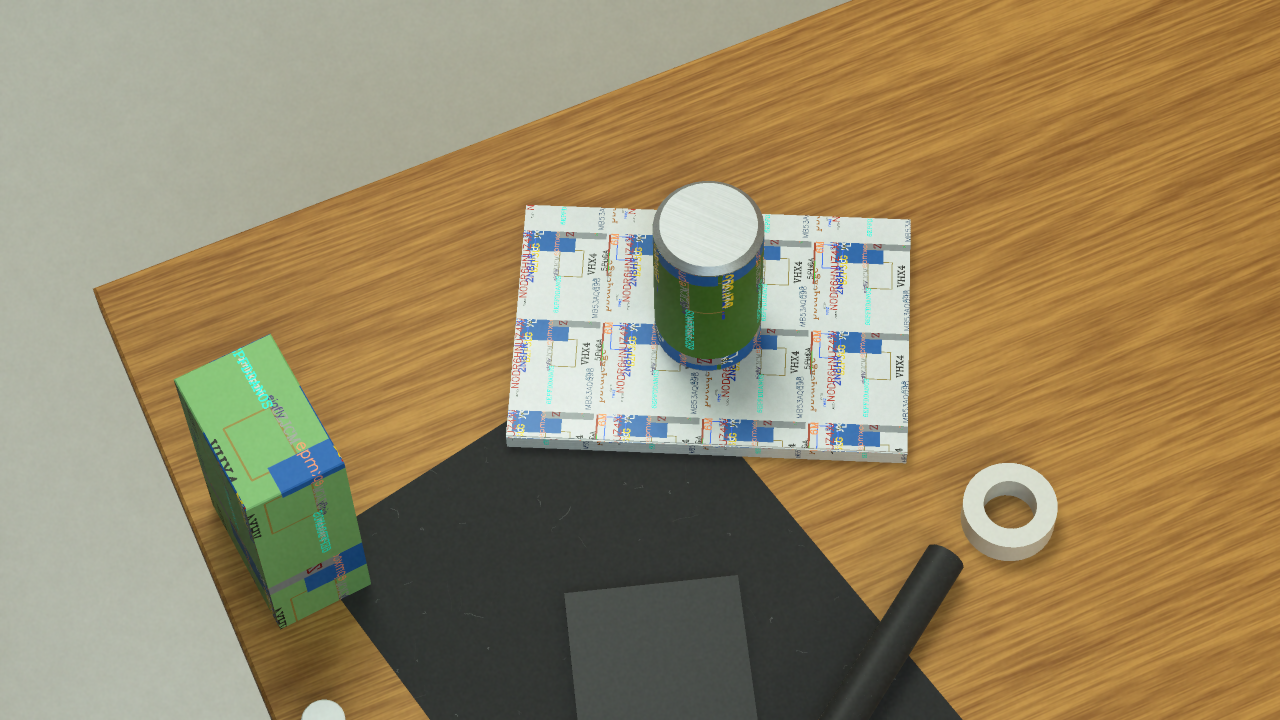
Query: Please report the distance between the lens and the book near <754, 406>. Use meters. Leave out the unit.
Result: 1.85
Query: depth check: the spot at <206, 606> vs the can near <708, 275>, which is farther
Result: spot at <206, 606>
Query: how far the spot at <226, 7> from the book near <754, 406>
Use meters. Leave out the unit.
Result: 1.25
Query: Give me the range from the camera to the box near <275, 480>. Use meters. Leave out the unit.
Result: 1.66
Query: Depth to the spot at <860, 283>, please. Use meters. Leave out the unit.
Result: 1.89
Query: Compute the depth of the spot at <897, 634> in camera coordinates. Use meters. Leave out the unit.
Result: 1.76
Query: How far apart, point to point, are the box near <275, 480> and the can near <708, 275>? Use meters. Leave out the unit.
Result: 0.28
